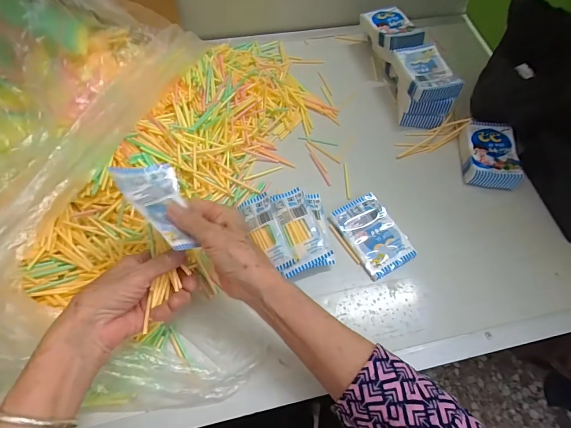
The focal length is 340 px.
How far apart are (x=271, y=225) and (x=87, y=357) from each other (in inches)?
9.09

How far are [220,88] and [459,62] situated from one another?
45.3 centimetres

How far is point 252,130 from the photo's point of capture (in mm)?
517

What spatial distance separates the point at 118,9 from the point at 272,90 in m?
0.24

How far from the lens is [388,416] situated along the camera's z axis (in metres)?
0.28

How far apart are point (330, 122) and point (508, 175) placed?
0.27m

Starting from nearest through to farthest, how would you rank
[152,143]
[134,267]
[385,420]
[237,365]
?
[385,420] → [134,267] → [237,365] → [152,143]

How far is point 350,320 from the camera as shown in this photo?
403 millimetres

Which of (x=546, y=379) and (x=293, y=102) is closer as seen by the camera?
(x=293, y=102)

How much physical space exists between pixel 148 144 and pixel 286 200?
7.92 inches

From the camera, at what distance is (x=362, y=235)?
448mm

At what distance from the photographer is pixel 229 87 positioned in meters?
0.52

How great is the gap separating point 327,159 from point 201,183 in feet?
0.62

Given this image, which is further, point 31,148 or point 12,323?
point 31,148

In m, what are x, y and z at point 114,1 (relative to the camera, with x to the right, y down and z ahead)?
(-0.230, -0.286, 0.453)

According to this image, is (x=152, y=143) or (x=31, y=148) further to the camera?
(x=152, y=143)

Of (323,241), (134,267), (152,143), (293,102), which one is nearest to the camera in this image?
(134,267)

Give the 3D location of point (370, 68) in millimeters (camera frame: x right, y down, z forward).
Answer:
(158, -270, 625)

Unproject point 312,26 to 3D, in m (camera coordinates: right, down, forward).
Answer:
(0.056, -0.395, 0.708)

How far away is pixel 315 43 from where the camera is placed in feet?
2.15

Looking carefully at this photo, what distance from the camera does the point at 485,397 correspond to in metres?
0.95

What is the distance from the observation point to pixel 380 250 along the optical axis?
43.3cm

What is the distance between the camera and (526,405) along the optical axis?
92.9 cm
